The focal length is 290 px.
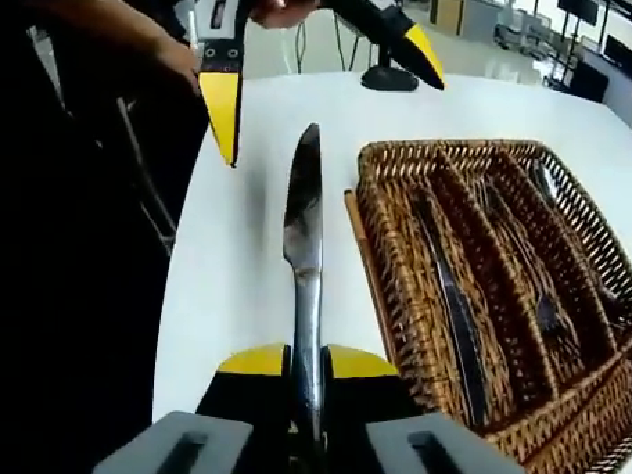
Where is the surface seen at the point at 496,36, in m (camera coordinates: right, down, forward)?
(3.230, -3.405, 3.487)

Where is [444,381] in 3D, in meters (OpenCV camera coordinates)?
(0.090, 0.102, 0.173)

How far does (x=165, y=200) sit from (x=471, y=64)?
3.76 meters

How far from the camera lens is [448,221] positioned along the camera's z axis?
26.0cm

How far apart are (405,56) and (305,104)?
0.895 feet

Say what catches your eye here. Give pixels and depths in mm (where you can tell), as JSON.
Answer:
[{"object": "basket", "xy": [494, 284], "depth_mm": 196}, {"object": "knife", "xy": [302, 244]}]

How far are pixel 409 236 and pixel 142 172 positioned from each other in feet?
1.79

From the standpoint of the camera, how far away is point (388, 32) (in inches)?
6.21

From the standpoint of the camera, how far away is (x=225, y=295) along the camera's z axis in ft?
0.73

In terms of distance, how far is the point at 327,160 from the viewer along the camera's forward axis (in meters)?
0.33

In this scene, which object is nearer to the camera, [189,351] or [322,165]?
[189,351]

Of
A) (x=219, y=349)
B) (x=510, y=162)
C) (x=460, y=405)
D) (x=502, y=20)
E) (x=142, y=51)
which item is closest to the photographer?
(x=460, y=405)

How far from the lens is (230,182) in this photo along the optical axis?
12.18 inches

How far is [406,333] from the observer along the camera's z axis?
17.6 centimetres

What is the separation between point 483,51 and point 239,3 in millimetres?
4814

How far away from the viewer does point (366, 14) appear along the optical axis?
15.5cm

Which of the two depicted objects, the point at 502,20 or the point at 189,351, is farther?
the point at 502,20

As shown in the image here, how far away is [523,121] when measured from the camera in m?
0.40
